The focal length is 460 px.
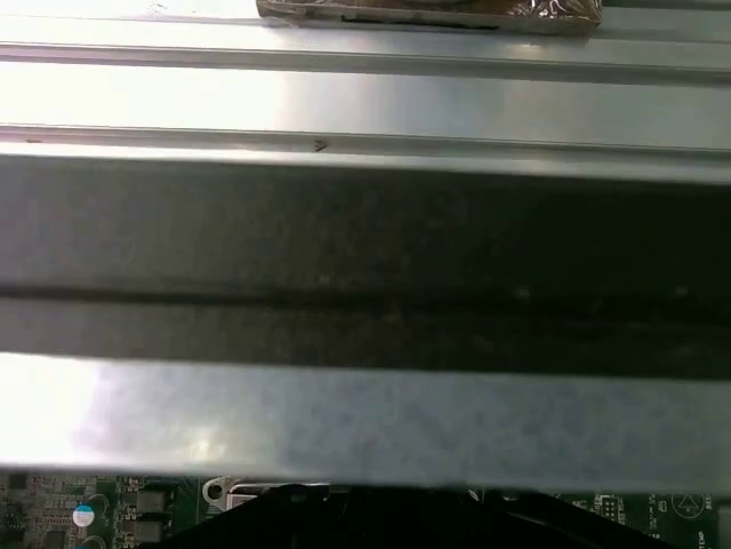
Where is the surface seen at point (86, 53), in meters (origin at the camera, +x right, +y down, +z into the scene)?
(-0.131, -0.107, 0.212)

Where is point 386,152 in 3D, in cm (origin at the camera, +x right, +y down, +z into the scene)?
(1.1, -5.9, 21.2)

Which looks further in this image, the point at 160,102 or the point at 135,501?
the point at 160,102

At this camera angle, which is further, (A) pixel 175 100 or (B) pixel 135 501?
(A) pixel 175 100

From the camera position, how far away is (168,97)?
0.693 ft

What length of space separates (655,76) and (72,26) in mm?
279

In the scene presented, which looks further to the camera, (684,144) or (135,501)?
(684,144)

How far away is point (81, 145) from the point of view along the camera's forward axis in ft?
0.689

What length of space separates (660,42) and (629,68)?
2.0cm

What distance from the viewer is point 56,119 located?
0.208 m

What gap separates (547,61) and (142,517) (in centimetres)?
26.1

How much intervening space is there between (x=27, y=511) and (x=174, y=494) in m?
0.055

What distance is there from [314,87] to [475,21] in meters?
0.081

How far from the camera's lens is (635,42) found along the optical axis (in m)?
0.216

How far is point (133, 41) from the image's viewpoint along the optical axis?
0.212 meters

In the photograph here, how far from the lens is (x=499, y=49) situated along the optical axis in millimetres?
214

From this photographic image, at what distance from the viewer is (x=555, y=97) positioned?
0.214 m

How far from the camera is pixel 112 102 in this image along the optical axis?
0.690ft

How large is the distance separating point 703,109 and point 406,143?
143 mm

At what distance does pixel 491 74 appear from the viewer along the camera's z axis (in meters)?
0.215

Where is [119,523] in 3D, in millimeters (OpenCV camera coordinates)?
(-91, 91, 167)
